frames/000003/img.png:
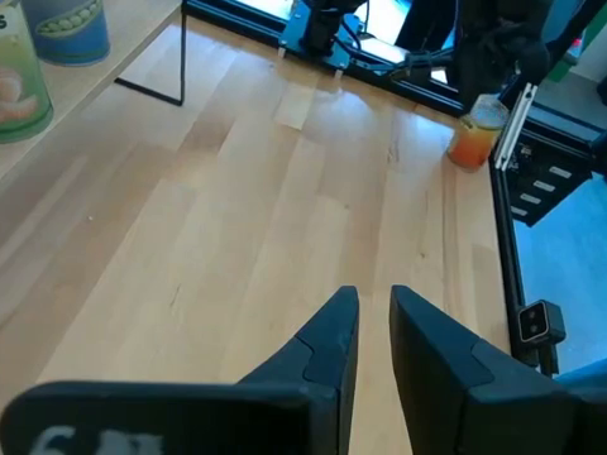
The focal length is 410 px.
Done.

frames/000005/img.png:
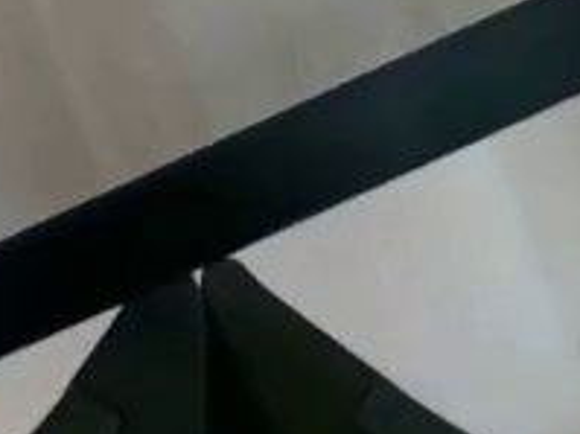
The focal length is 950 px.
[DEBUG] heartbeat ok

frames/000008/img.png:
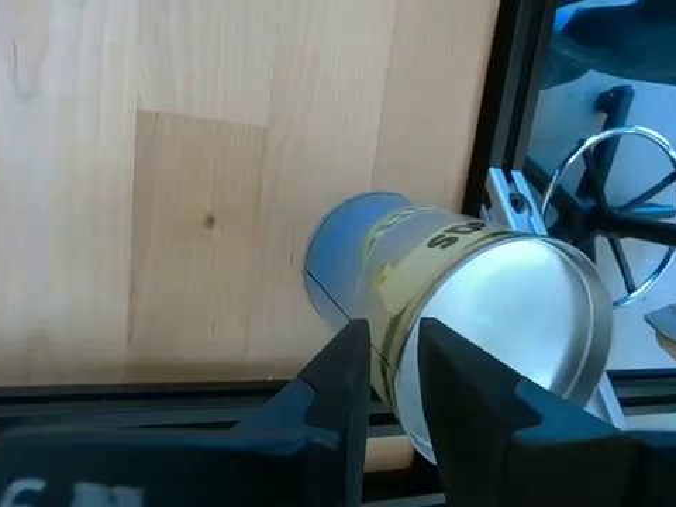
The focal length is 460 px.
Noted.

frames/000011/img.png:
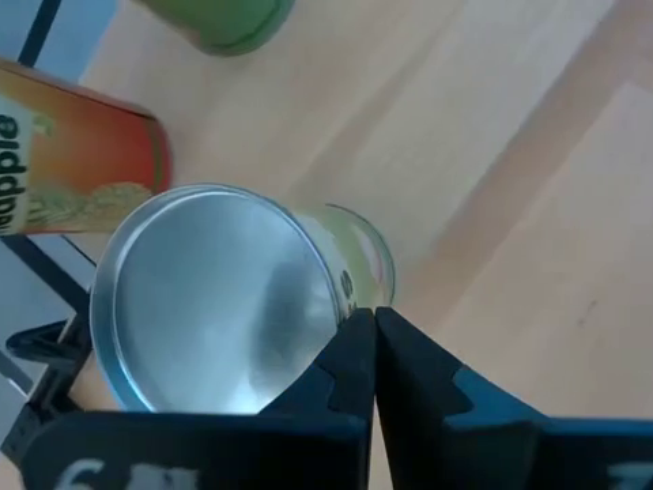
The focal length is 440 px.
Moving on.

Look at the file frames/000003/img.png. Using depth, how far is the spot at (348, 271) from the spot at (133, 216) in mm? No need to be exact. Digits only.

254

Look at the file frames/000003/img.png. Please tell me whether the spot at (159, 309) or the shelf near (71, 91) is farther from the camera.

spot at (159, 309)

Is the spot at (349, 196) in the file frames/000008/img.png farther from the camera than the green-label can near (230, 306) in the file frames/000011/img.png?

yes

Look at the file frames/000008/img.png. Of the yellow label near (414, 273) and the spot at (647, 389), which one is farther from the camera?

spot at (647, 389)

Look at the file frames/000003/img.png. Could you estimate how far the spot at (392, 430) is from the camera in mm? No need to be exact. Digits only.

398

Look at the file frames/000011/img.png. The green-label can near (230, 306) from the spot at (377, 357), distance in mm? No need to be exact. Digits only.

53

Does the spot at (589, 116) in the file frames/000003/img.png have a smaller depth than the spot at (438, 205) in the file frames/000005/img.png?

no

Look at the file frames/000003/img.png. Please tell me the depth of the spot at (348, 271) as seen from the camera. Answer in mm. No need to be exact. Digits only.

497

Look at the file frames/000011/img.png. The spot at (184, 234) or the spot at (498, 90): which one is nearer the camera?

spot at (184, 234)

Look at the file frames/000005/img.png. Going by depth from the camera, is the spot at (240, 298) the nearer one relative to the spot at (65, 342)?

yes

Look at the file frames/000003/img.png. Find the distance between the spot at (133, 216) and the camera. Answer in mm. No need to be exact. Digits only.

468

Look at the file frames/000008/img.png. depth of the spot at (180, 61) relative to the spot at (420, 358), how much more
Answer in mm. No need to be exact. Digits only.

71

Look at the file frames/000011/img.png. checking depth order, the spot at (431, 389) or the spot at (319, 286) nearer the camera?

spot at (431, 389)

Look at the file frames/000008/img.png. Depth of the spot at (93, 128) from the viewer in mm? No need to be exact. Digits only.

163

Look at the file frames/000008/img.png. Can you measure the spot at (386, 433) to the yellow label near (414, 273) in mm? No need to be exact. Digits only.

125

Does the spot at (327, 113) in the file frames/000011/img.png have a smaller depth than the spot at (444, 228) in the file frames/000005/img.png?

yes

